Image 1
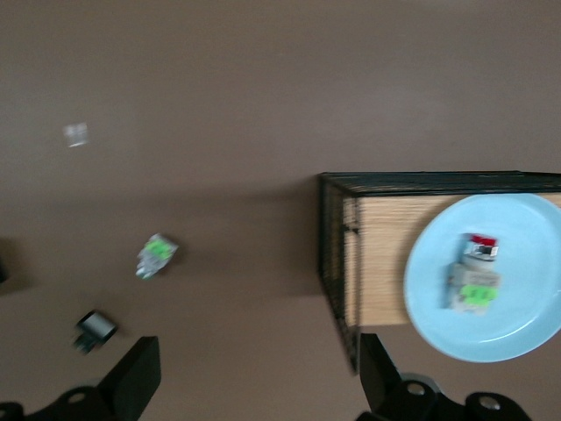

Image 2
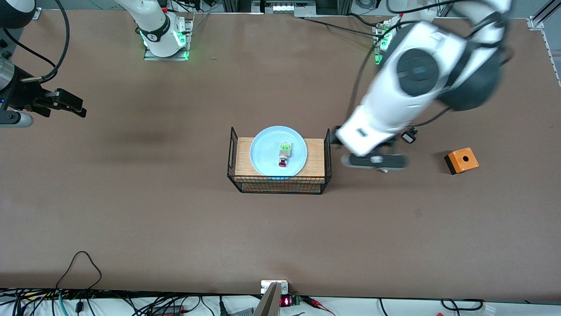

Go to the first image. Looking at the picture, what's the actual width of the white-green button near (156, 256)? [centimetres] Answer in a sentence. The real-world width of the white-green button near (156, 256) is close to 4.1 centimeters.
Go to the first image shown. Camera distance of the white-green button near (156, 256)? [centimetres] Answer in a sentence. The depth of the white-green button near (156, 256) is 49.0 centimeters.
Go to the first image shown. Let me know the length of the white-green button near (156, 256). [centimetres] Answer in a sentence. At its longest, the white-green button near (156, 256) measures roughly 7.1 centimeters.
